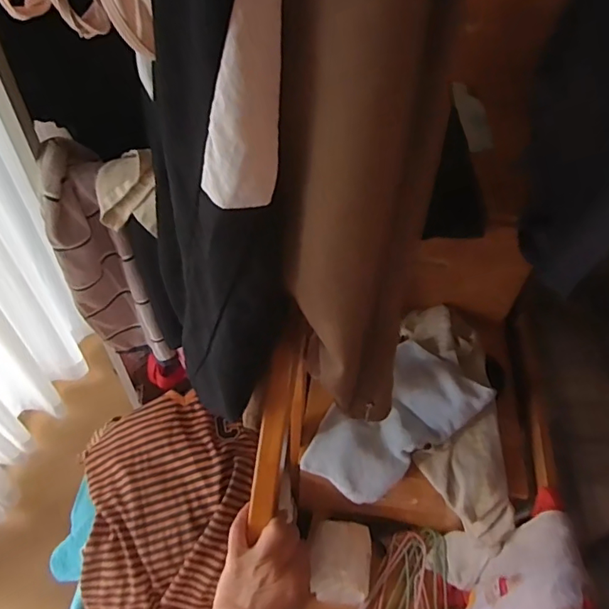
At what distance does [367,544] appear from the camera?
101.6 cm

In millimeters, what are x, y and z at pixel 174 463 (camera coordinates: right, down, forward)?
(-233, 284, 896)

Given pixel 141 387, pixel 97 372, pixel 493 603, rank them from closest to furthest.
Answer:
pixel 493 603 → pixel 141 387 → pixel 97 372

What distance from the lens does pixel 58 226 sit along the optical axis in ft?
2.245

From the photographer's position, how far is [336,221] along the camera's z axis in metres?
0.313

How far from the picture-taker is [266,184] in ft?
0.991

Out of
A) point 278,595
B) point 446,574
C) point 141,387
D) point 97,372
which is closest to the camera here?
point 278,595

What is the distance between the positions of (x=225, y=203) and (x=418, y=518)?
0.952 metres

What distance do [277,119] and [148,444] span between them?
0.774 meters

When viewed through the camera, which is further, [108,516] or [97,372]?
[97,372]

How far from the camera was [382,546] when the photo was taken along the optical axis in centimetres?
106.6

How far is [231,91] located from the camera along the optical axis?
25.7cm

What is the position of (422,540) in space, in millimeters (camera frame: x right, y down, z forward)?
(247, 491, 1046)

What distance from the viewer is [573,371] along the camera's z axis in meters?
1.208

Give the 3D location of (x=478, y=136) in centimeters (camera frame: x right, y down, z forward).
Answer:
(33.5, -32.3, 96.5)

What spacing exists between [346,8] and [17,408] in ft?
4.783

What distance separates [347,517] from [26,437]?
884mm

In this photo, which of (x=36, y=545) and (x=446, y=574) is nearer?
(x=446, y=574)

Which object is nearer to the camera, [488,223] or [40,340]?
[488,223]

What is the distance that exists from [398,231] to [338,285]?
0.058 metres

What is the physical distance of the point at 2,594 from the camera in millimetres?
1240

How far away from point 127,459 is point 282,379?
54.7cm

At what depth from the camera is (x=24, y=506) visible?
4.341 ft
